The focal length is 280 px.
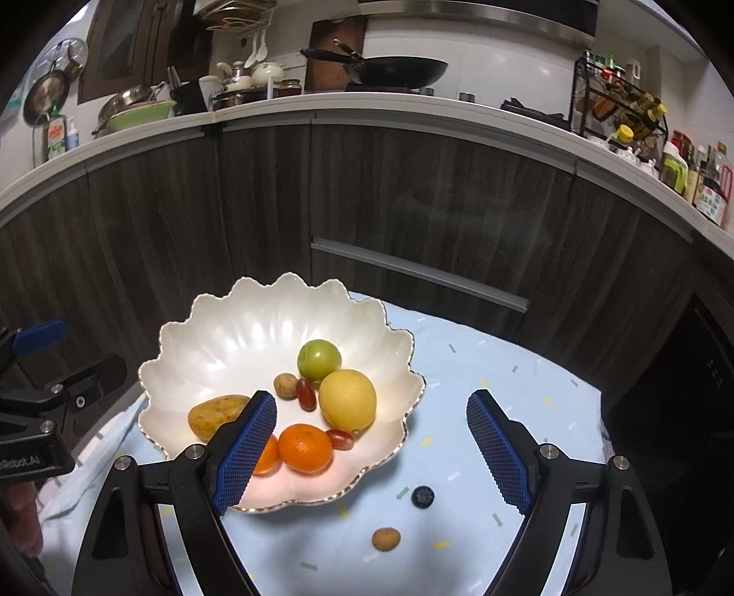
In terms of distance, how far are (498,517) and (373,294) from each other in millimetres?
632

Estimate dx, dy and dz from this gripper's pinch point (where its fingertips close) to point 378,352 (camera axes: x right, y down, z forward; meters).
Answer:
(0.007, 0.004, 0.185)

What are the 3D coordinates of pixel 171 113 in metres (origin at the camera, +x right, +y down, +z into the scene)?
(-0.869, -0.882, 0.753)

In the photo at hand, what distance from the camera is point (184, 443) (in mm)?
206

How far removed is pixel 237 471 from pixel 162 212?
851mm

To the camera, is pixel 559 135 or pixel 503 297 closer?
pixel 559 135

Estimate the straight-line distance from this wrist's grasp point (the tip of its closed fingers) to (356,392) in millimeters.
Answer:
123

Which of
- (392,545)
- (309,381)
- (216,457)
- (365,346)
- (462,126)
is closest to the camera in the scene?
(216,457)

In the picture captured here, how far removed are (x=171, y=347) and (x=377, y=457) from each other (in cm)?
24.6

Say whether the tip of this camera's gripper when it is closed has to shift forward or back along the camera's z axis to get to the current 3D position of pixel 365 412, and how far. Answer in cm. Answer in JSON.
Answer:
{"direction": "forward", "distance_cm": 11.4}

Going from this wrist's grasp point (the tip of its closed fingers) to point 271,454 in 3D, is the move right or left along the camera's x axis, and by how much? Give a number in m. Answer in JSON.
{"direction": "left", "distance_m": 0.086}

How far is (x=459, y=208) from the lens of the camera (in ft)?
1.786

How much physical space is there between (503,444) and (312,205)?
720 mm

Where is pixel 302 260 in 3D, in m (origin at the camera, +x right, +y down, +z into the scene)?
(-0.202, -0.165, 0.804)

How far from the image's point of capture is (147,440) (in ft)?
0.701

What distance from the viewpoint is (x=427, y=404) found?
1.001 ft

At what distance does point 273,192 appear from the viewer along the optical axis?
0.710 metres

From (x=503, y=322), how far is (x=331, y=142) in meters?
0.596

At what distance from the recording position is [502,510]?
20.3cm

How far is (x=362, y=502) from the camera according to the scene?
0.702 ft

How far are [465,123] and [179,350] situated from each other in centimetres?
59.7

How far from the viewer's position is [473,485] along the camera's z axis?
8.97 inches

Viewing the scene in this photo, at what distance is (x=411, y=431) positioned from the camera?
10.93 inches

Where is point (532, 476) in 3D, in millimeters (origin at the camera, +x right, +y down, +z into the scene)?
(46, 46, 62)

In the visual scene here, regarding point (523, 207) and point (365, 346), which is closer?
point (365, 346)

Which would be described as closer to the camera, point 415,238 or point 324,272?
point 415,238

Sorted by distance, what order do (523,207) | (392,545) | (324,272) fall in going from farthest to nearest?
1. (324,272)
2. (523,207)
3. (392,545)
